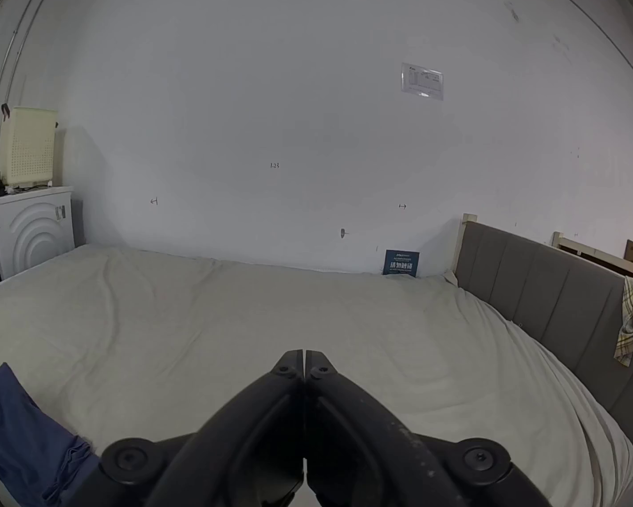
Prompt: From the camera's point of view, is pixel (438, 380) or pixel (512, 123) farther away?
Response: pixel (512, 123)

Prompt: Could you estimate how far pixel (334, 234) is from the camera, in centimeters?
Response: 116.4

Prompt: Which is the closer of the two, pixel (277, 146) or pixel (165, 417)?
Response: pixel (165, 417)

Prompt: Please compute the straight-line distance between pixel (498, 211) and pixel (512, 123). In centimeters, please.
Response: 51.9

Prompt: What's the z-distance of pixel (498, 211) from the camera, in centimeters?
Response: 113.2

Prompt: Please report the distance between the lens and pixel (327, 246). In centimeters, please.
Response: 117.8

